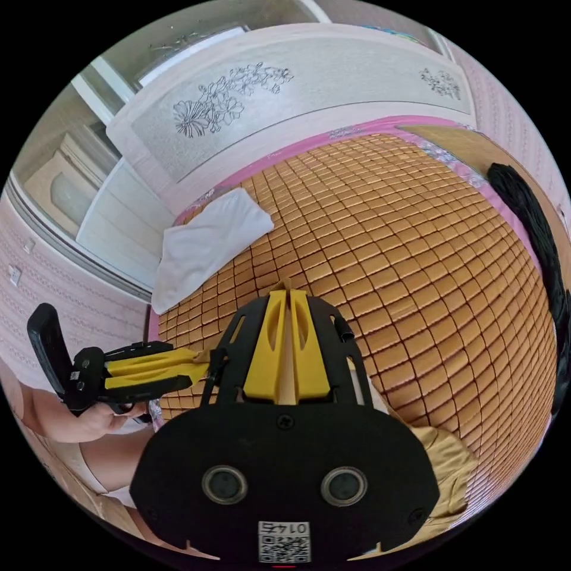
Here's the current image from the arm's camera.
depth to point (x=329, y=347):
7.5 centimetres.
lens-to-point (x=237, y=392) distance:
5.7 centimetres.
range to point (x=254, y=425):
4.2 centimetres.
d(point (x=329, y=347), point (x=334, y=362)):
0.8 centimetres.
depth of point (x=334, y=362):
6.8 centimetres.
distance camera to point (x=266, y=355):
7.2 centimetres.
